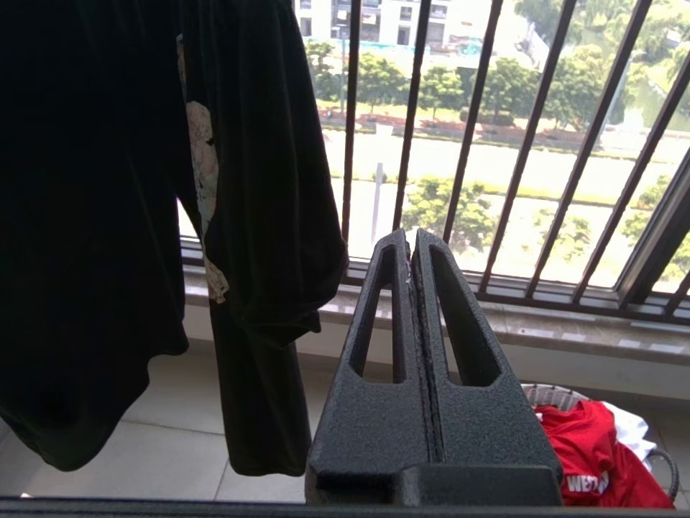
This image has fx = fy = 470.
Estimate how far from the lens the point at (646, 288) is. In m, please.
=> That's 1.170 m.
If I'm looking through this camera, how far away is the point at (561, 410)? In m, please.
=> Roughly 0.973 m from the viewpoint.
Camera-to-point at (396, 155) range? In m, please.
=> 1.036 m from the camera.
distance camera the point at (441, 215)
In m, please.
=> Depth: 1.123 m.
